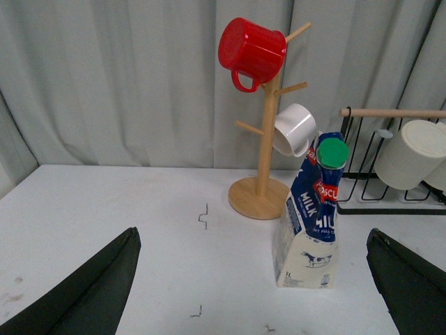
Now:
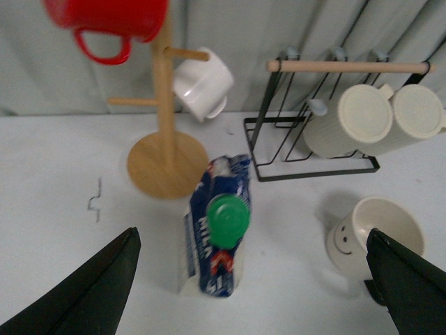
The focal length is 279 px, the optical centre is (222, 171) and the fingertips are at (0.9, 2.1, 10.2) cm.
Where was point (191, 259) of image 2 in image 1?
[296, 222]
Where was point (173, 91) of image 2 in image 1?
[274, 127]
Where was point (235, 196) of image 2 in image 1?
[337, 138]
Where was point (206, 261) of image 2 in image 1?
[310, 218]
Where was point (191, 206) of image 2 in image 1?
[292, 191]
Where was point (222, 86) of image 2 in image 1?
[309, 126]
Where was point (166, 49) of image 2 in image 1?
[276, 91]
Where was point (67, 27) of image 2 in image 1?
[230, 67]
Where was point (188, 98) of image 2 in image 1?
[285, 131]
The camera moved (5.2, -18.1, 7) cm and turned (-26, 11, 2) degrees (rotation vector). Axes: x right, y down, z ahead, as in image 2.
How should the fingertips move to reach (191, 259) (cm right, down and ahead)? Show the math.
In image 1: (296, 222)
Lens distortion: small
Corrected for the turn = (296, 222) rotated by (26, -11, -2) degrees = (240, 91)
Parallax in y = 91 - 259 = -168 px
Pixels from centre = 91 - 171 = -80 px
Depth = (focal length · move down - pixels from centre · move ahead) / parallax = (279 · (-18.1) - (-80) · 7) / (-168) = (-5049.9 - (-560)) / (-168) = -4489.9 / (-168) = 26.7 cm
Right of the camera = (x - centre x) · depth / focal length = (191 - 222) · 26.7 / 279 = -3.0 cm
Down from the camera = (y - centre y) · depth / focal length = (259 - 171) · 26.7 / 279 = 8.4 cm
From the fingertips = (right, down, depth) - fingertips = (-3.0, 8.4, 26.7) - (0.9, 2.1, 10.2) = (-3.9, 6.3, 16.5) cm
Between the fingers? no
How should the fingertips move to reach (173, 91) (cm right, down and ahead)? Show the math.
In image 1: (274, 127)
Lens distortion: small
Corrected for the turn = (274, 127) rotated by (26, -11, -2) degrees = (219, -23)
Parallax in y = -23 - 91 = -114 px
Pixels from centre = -23 - 171 = -194 px
Depth = (focal length · move down - pixels from centre · move ahead) / parallax = (279 · (-18.1) - (-194) · 7) / (-114) = (-5049.9 - (-1358)) / (-114) = -3691.9 / (-114) = 32.4 cm
Right of the camera = (x - centre x) · depth / focal length = (173 - 222) · 32.4 / 279 = -5.7 cm
Down from the camera = (y - centre y) · depth / focal length = (91 - 171) · 32.4 / 279 = -9.3 cm
From the fingertips = (right, down, depth) - fingertips = (-5.7, -9.3, 32.4) - (0.9, 2.1, 10.2) = (-6.6, -11.4, 22.2) cm
Between the fingers? no
